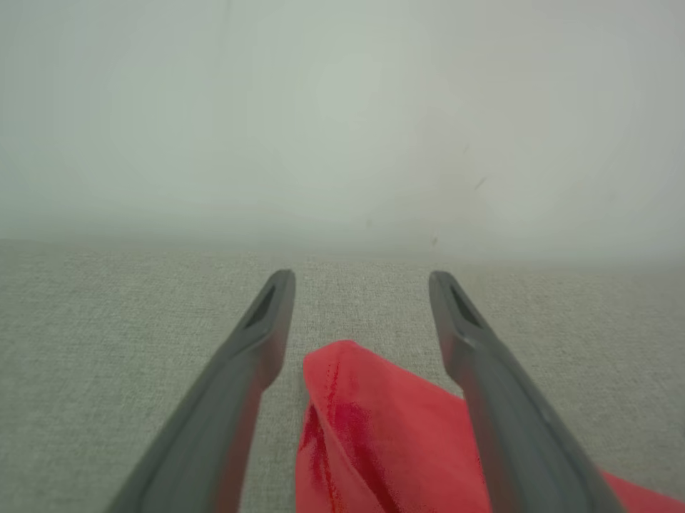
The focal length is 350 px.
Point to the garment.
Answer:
(384,434)

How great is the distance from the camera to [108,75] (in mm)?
307

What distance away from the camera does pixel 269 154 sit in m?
0.36

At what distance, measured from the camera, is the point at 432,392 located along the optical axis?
16.0 cm

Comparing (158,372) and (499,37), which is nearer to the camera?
(158,372)

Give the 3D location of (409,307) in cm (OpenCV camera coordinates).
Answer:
(4.1, 3.1, 20.8)

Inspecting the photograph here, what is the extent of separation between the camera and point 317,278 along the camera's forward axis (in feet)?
0.71

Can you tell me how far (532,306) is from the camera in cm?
22.7

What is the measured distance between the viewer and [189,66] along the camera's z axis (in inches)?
12.10

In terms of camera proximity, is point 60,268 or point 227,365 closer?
point 227,365

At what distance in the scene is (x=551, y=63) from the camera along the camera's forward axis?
325 mm

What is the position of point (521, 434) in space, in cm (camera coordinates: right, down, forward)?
(3.2, 3.2, 5.9)

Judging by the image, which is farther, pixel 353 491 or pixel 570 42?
pixel 570 42

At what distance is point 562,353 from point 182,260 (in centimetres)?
23.2

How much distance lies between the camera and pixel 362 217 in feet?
1.37

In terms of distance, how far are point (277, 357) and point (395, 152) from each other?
1.052ft

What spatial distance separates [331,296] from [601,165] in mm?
386

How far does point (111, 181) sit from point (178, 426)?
0.39 metres
